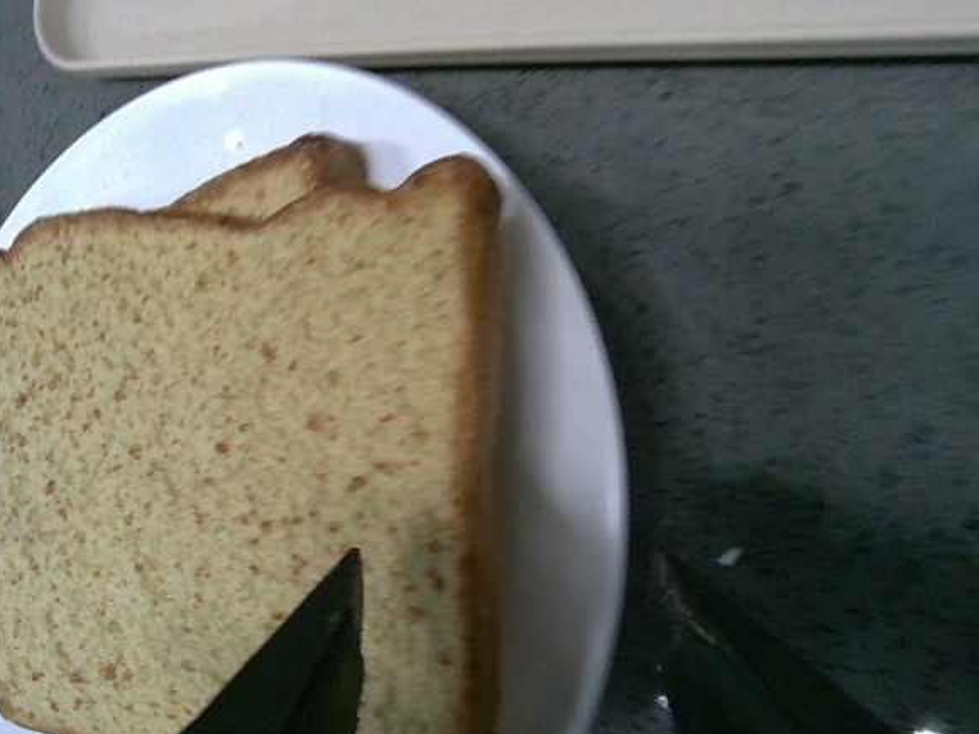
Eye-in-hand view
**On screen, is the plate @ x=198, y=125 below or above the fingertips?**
The plate @ x=198, y=125 appears above the fingertips in the frame.

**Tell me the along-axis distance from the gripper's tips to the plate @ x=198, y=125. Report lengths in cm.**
10.5 centimetres forward.

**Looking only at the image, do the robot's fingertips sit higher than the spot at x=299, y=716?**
Yes.

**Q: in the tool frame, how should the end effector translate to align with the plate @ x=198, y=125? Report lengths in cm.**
Shift it 6.8 centimetres to the left and 4.8 centimetres up.

